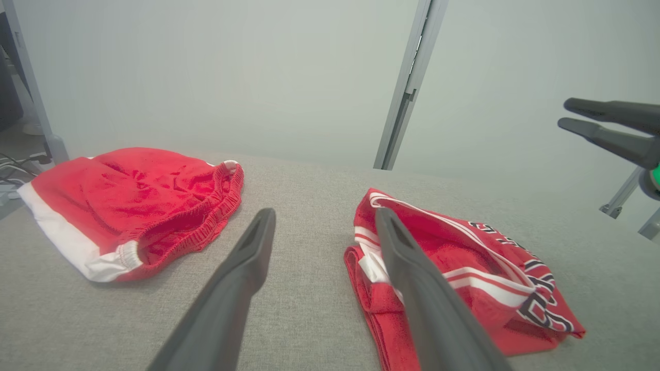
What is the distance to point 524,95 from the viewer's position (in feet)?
2.46

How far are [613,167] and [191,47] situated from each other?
138.8 centimetres

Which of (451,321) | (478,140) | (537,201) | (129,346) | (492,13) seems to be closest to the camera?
(451,321)

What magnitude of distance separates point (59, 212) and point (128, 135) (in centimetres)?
50.6

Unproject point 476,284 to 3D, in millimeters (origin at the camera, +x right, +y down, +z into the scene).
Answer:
(102, 73, 178)

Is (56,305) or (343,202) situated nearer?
(56,305)

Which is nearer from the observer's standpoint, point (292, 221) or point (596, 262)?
point (292, 221)

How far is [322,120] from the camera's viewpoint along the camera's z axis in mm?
729

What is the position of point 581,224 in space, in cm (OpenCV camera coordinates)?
(44.3, 7.7, 43.5)

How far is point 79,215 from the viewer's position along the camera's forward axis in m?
0.25

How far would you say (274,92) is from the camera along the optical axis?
0.67 metres

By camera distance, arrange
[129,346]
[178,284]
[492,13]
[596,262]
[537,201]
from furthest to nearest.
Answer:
[492,13]
[537,201]
[596,262]
[178,284]
[129,346]

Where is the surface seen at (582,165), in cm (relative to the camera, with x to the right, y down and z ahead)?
(88.0, -5.3, 85.9)

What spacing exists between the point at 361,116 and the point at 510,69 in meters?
0.45

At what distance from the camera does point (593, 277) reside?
12.04 inches

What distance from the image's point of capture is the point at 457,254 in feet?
0.73

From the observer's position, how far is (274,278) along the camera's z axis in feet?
0.75

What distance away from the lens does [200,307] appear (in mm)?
64

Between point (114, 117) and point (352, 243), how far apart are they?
0.71 m

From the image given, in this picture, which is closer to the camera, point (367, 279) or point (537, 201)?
point (367, 279)

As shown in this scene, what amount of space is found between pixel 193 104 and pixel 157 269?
56.6 cm

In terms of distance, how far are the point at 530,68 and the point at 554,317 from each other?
2.534 ft

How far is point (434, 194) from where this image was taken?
440 millimetres
